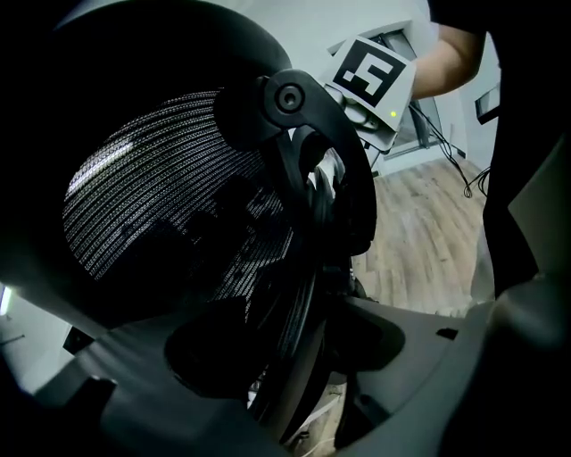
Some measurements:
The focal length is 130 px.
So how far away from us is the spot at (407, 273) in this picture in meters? 0.767 metres
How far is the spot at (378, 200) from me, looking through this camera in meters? 1.455 metres
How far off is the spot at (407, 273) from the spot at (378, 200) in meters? 0.998 metres
